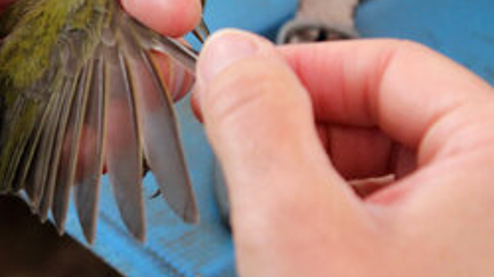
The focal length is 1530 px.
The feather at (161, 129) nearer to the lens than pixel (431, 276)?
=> no
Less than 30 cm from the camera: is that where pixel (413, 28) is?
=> no
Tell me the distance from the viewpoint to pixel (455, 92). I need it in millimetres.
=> 327 mm
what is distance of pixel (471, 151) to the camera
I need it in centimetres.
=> 30.9 cm
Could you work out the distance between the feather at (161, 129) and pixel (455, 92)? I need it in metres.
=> 0.069 m
